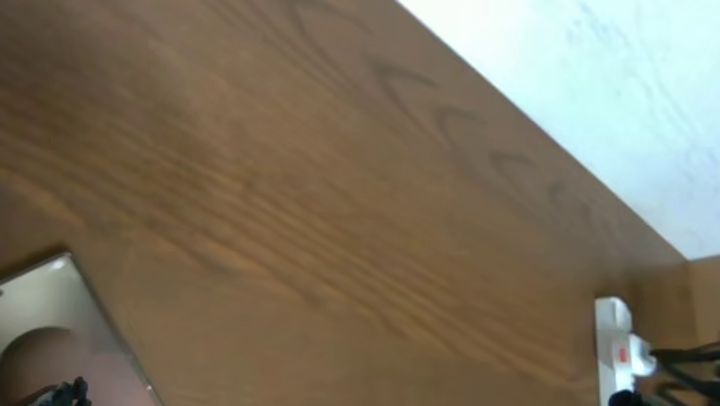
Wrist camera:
Can you estimate how far the surface at (x=624, y=339) is from the surface at (x=223, y=191) (centimetres)? Just the number. Answer: 58.0
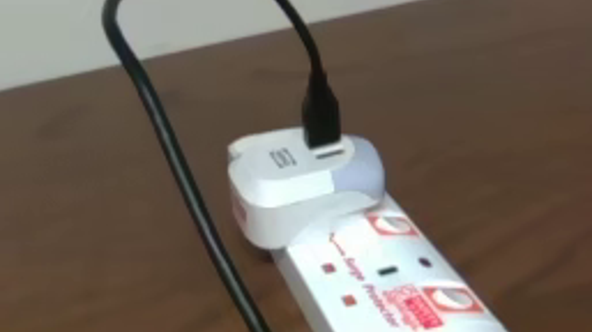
Can you estimate how far the surface at (x=314, y=305) is from the surface at (x=429, y=111) (centimetres)? Just the number. Answer: 21.8
